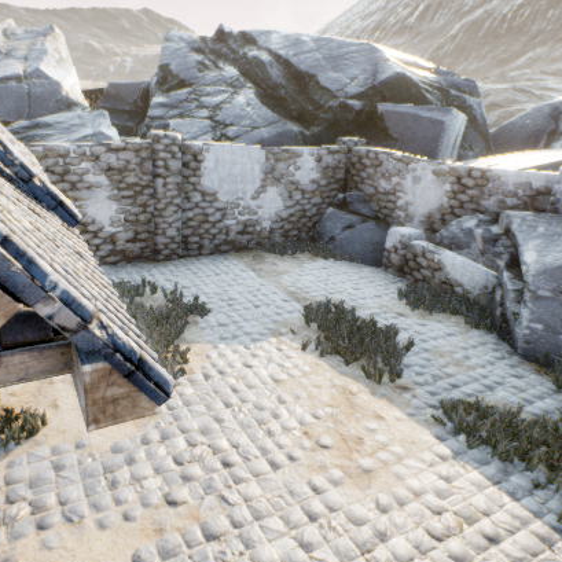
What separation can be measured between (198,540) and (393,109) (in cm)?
1430

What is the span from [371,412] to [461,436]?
1.17m

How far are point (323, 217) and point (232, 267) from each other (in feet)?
12.1

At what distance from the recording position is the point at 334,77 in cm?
1679

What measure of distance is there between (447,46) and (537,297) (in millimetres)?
79633

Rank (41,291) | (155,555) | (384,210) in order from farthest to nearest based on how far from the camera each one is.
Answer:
(384,210) > (155,555) > (41,291)

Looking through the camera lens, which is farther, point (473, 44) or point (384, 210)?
point (473, 44)

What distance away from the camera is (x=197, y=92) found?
17.1 meters

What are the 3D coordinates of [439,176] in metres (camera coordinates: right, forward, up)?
(3.95, 11.52, 2.66)

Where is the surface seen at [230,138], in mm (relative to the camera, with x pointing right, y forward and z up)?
(-1767, 14729, 4852)

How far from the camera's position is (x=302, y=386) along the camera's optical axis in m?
6.81

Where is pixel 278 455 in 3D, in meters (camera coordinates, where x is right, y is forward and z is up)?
(-0.05, 5.41, -2.12)

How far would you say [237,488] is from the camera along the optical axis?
16.0 feet

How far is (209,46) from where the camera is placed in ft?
66.2

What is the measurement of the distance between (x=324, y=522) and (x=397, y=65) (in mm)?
17122

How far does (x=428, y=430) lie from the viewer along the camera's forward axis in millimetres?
6179

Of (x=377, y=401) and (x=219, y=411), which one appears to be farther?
(x=377, y=401)

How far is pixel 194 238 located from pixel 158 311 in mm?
4067

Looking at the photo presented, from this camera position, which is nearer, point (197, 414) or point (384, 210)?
point (197, 414)

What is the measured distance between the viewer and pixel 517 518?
498 cm

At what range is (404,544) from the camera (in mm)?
4504

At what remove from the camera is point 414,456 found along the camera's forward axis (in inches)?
223

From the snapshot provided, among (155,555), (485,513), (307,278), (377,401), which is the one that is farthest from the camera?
(307,278)
